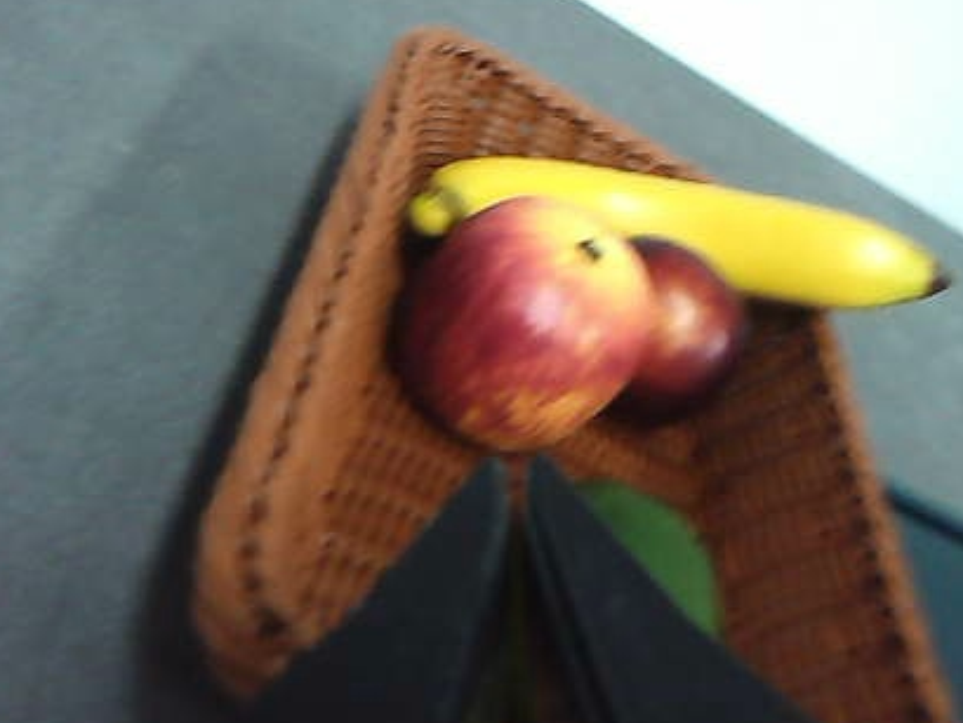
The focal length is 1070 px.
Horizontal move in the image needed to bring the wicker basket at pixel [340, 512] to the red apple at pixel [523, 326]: right.
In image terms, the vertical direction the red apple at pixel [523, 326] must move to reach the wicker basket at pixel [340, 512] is down.
